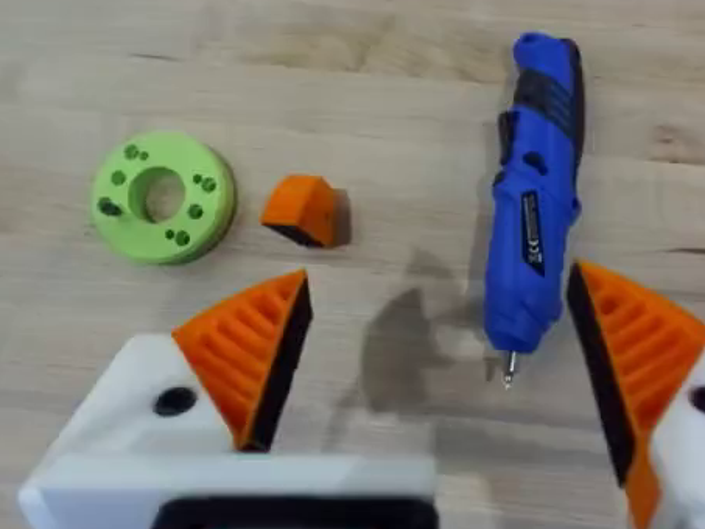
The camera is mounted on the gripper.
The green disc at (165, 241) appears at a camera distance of 36.9 centimeters.
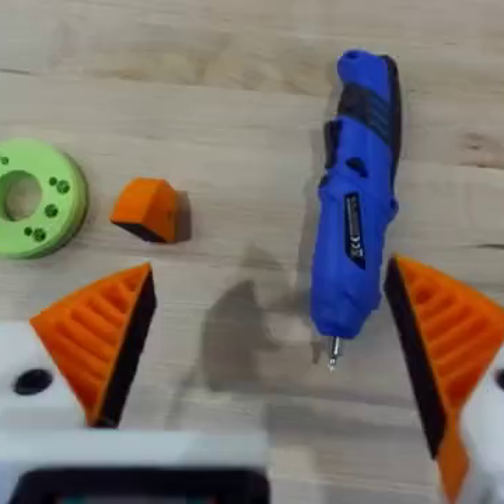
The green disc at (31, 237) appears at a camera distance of 36.9 centimeters.
